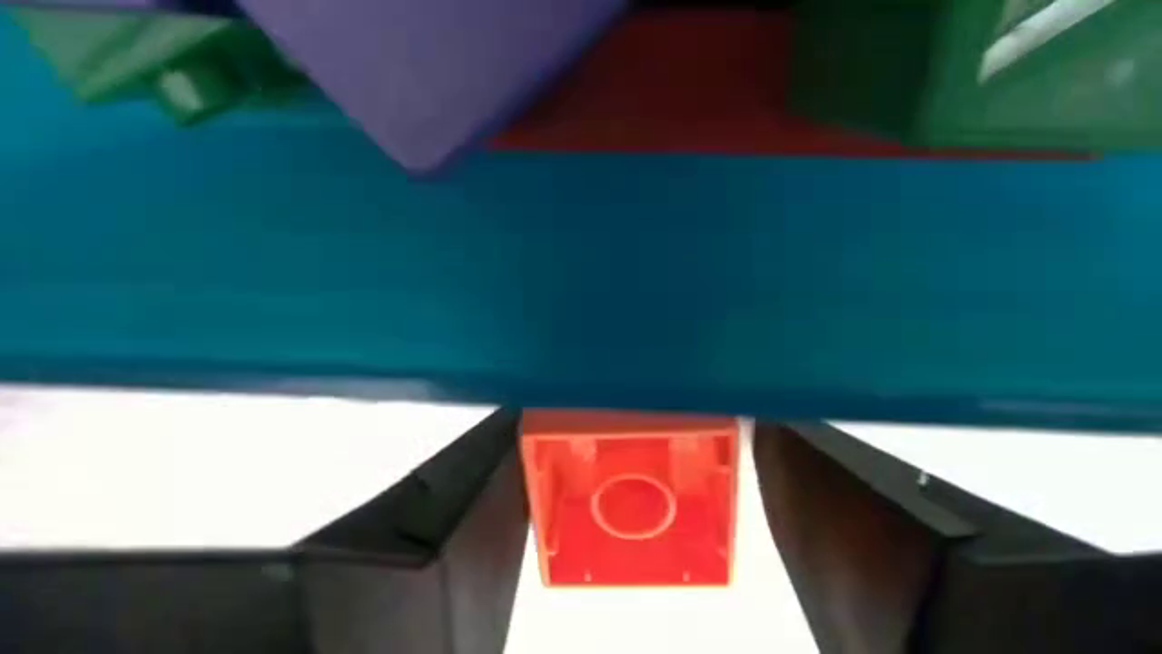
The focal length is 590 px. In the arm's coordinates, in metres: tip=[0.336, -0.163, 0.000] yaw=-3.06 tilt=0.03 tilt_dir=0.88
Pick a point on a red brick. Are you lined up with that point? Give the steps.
Red brick: pixel (632, 504)
Spot straight below the gripper: (635, 429)
Error right in the image: about -0.002 m
Error up in the image: about -0.002 m
Image right, in the arm's axes = (cos(yaw), sin(yaw)) = (cos(-3.06), sin(-3.06)) = (-0.997, -0.082)
Image up, in the arm's axes = (-sin(yaw), cos(yaw)) = (0.082, -0.997)
Move = error right * image right + error up * image up = -0.002 * (-0.997, -0.082) + (-0.002) * (0.082, -0.997) = (0.002, 0.002) m
Goal = tip + move = (0.336, -0.163) + (0.002, 0.002) = (0.338, -0.161) m
Distance to move = sqrt(0.002^2 + 0.002^2) = 0.003 m
Lined up (within 0.02 m)? 0.003 < 0.02, so yes
